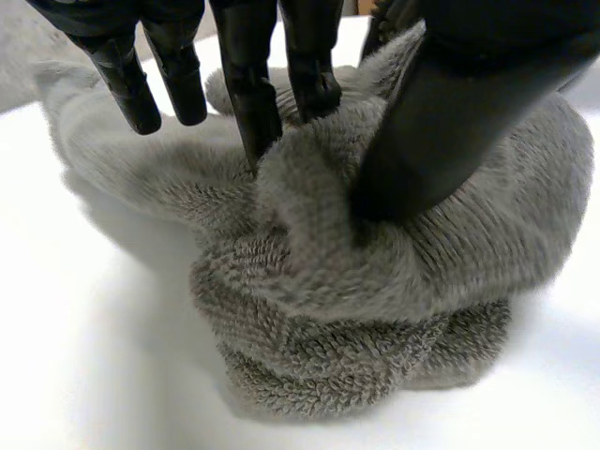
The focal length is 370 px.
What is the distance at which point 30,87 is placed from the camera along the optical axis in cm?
57.3

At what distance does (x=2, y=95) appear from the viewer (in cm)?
54.9

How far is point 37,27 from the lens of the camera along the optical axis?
1.852ft

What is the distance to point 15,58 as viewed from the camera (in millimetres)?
551

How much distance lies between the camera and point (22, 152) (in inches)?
17.78

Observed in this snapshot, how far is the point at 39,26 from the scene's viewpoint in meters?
0.566

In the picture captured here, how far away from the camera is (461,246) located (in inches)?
6.02

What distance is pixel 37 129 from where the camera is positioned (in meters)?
0.499

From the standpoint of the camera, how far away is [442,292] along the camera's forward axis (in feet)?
0.503
